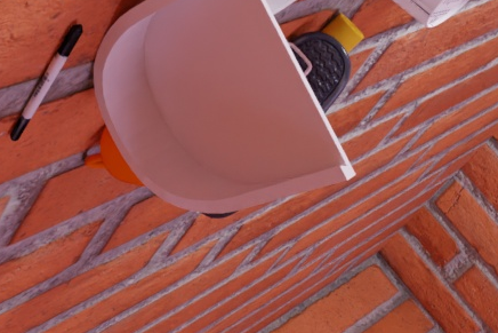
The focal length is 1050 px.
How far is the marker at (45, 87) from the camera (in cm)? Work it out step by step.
Opposite edges: (79, 24), (11, 139)
Actual span across the line of sight ≈ 11.5 cm
Span in pixels = √((79 − 11)² + (139 − 24)²) = 134 px
Distance = focal length × actual span ÷ span in pixels = 1050 × 11.5 ÷ 134 = 90.1 cm
